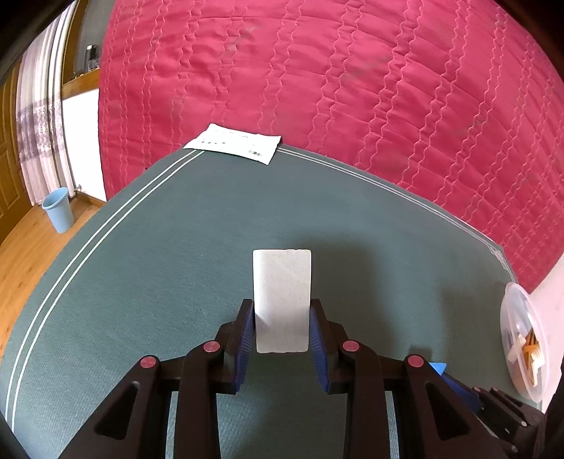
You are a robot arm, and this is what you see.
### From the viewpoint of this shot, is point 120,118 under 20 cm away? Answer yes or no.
No

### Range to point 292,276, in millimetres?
Maybe 109 mm.

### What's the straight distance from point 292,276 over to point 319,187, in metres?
approx 0.216 m

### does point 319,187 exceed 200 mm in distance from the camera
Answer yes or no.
Yes

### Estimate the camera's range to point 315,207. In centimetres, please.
It's roughly 25.8 cm from the lens.

